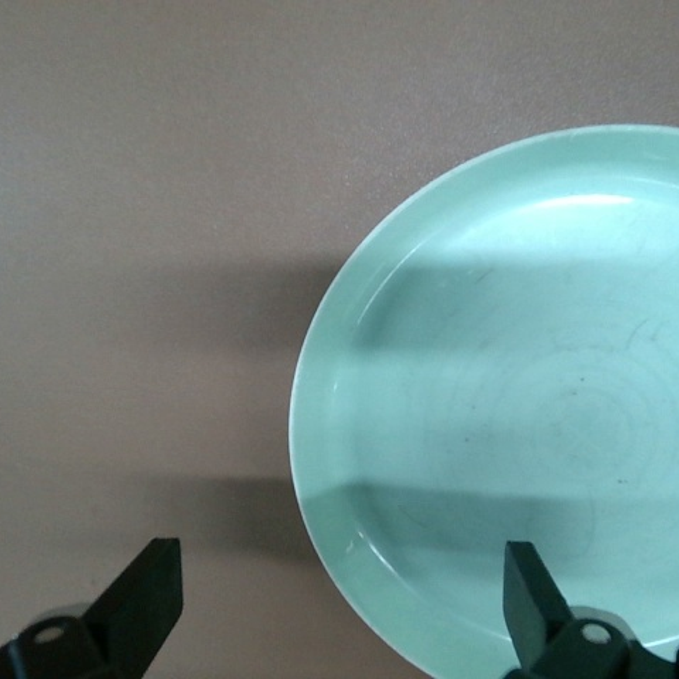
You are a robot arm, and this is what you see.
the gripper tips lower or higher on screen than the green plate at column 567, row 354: Lower.
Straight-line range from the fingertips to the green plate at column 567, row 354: 4 in.
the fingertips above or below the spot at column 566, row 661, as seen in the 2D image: Above.
